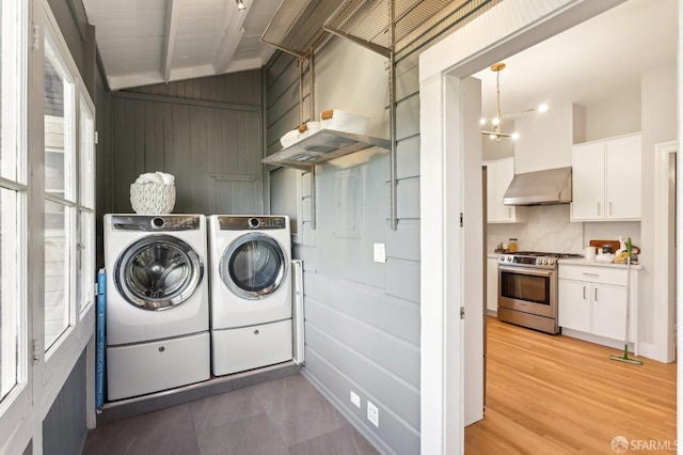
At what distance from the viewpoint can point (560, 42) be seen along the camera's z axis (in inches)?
109

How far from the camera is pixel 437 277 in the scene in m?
1.54

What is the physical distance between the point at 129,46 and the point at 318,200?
1909 mm

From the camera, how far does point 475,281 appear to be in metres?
2.17

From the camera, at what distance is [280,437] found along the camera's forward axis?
6.92 feet

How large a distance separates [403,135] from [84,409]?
2.54 metres

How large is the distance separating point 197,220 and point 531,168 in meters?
4.23

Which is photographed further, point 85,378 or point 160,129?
point 160,129

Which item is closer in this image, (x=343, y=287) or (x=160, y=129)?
(x=343, y=287)

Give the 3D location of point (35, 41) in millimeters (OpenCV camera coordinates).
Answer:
(-928, -565, 1026)

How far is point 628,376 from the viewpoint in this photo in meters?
2.92

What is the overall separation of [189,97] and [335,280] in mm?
2522

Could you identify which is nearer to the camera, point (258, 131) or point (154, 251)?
point (154, 251)

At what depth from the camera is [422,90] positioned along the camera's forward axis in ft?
5.27

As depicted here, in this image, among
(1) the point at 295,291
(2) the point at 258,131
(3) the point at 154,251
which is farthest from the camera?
(2) the point at 258,131

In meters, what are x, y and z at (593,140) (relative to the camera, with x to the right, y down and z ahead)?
(3.14, -1.08, 4.21)

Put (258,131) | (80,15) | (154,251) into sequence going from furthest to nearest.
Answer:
1. (258,131)
2. (154,251)
3. (80,15)

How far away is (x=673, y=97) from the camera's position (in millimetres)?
3229

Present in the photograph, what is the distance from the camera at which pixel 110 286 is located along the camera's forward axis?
234 cm

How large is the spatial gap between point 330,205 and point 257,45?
199 centimetres

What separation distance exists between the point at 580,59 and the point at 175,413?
14.6 ft

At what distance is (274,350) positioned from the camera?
2.93 meters

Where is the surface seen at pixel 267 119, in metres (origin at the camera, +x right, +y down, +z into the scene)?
(-0.83, -1.21, 3.78)
